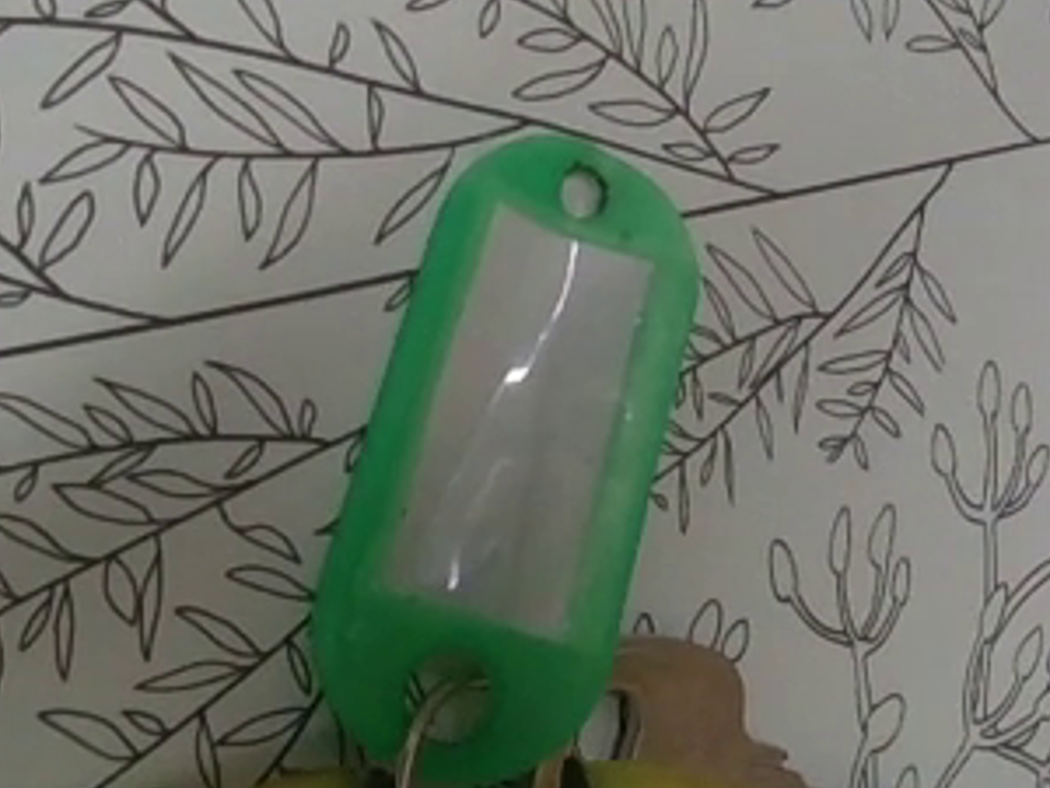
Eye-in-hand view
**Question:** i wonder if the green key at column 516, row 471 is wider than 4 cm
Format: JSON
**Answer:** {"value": false}

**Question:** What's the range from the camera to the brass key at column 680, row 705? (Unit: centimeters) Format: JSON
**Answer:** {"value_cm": 10.8}

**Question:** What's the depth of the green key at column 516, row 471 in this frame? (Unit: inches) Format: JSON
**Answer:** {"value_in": 4.0}

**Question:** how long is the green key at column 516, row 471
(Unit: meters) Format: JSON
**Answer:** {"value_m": 0.048}

